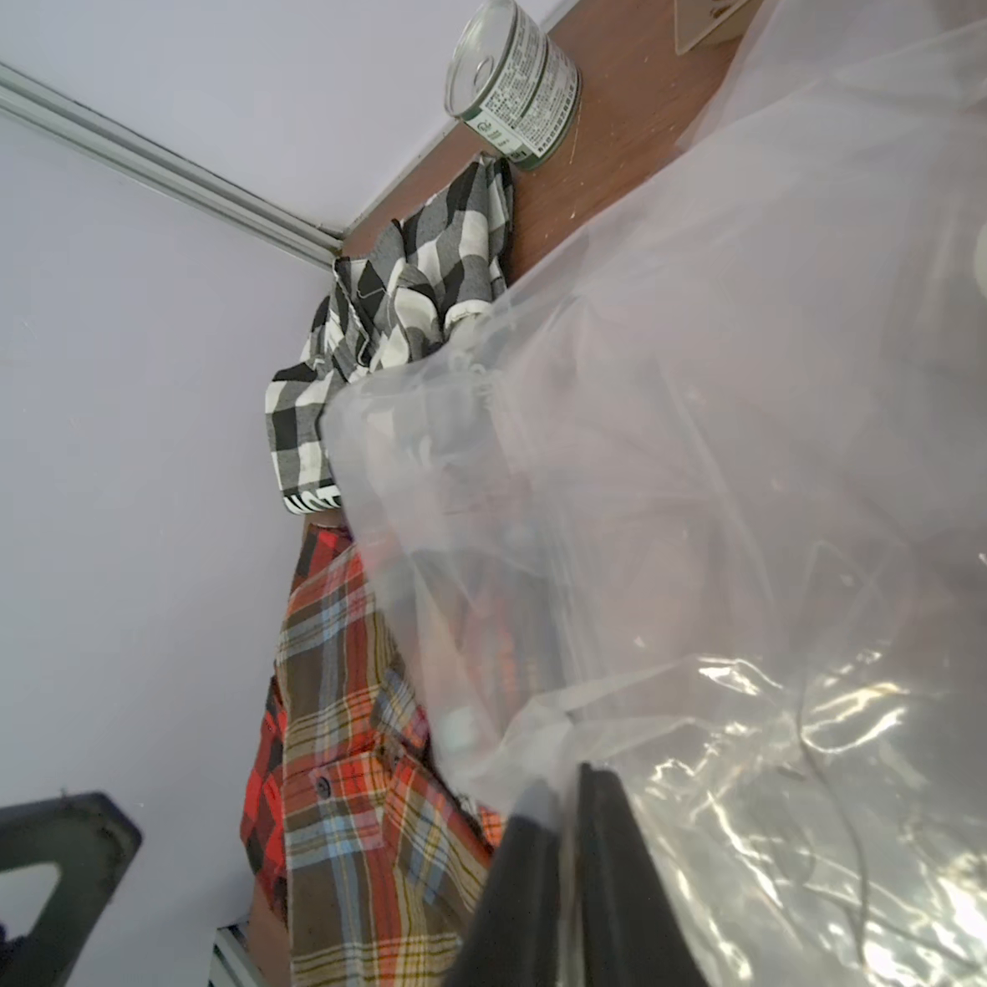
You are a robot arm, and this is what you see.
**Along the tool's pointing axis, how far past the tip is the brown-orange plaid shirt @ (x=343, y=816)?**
roughly 8.0 inches

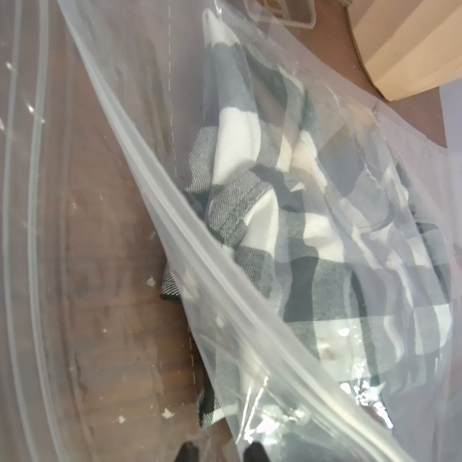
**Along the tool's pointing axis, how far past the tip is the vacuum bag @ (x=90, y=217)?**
roughly 2.8 inches

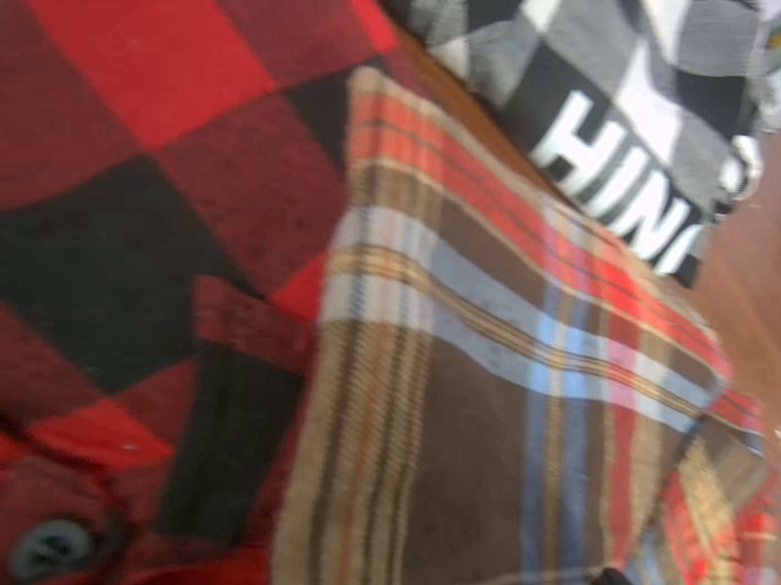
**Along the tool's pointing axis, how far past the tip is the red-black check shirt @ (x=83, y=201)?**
roughly 0.6 inches

